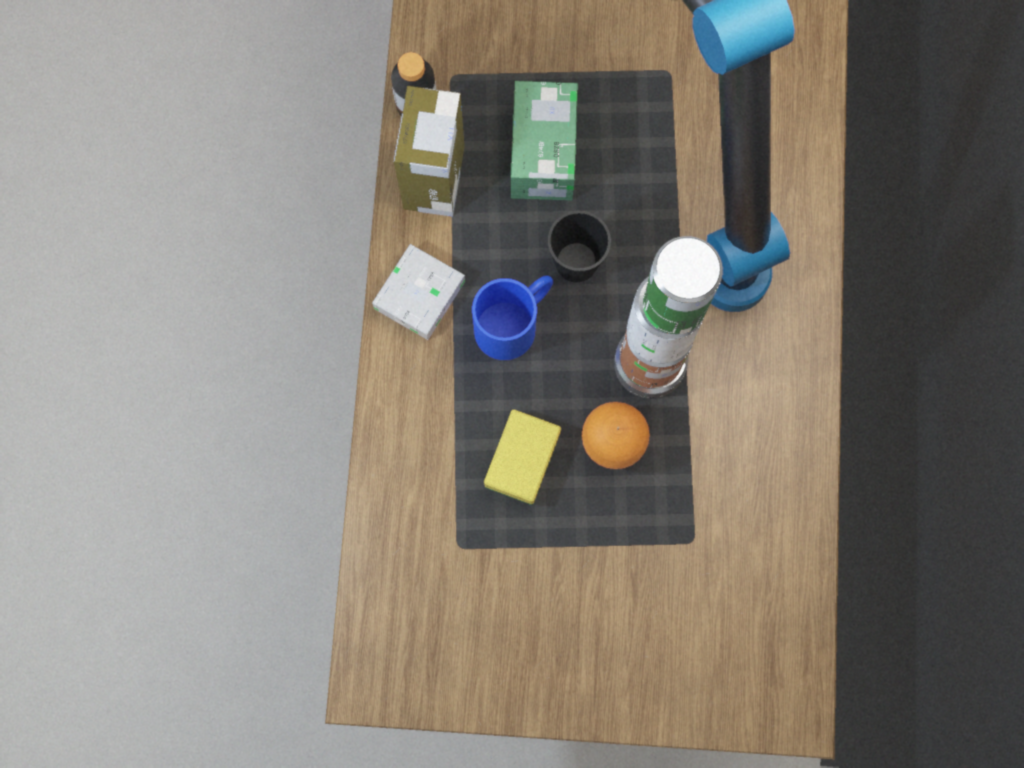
Question: Estimate depth: the box @ column 544, row 140. Answer in a sentence.
Answer: Its depth is about 5.8ft.

Question: Report the depth value at the spot at pixel column 420, row 721. Answer in a sentence.
Answer: The camera is 5.6ft from the spot at pixel column 420, row 721.

Question: Seen from the camera, which is farther off, the spot at pixel column 150, row 753 or the cup @ column 578, row 245? Answer in a sentence.
Answer: I'd go with the spot at pixel column 150, row 753.

Question: Which one is closer to the lens, the mug @ column 507, row 316 or the spot at pixel column 53, row 108, in this image? Answer in a sentence.
Answer: The mug @ column 507, row 316 is nearer.

Question: Distance of the sponge @ column 522, row 457 from the lens? Answer in a sentence.
Answer: The depth is 5.7ft.

Question: Taking the spot at pixel column 589, row 274 as the closer one, how much farther is the spot at pixel column 854, row 324? Tell me briefly.
Answer: 1.6ft, approximately.

Question: what depth is the spot at pixel column 1006, row 189 at
Answer in a sentence.
Answer: The spot at pixel column 1006, row 189 sits about 5.1ft away.

